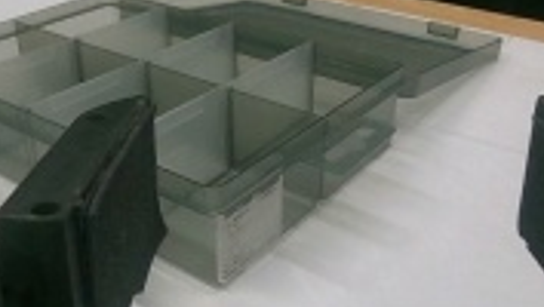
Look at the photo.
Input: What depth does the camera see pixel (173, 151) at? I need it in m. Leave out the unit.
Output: 0.260
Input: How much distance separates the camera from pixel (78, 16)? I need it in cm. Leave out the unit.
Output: 37.8
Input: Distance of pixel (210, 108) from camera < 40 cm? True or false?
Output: true
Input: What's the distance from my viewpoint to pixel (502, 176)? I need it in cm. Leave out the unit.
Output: 29.3
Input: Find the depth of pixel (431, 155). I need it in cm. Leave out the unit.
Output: 30.9
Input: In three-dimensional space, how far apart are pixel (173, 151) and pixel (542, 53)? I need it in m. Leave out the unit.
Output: 0.271
